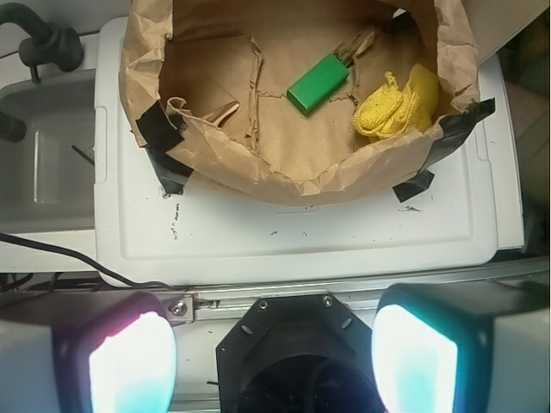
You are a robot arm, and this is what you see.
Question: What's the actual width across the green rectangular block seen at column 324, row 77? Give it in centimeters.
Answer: approximately 3.0 cm

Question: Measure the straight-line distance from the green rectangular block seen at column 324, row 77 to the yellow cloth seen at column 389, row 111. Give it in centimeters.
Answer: approximately 7.5 cm

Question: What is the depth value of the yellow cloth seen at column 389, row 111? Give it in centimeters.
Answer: approximately 24.7 cm

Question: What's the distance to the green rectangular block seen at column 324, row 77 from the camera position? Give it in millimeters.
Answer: approximately 278 mm

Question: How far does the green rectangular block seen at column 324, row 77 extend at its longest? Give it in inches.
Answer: approximately 2.5 in

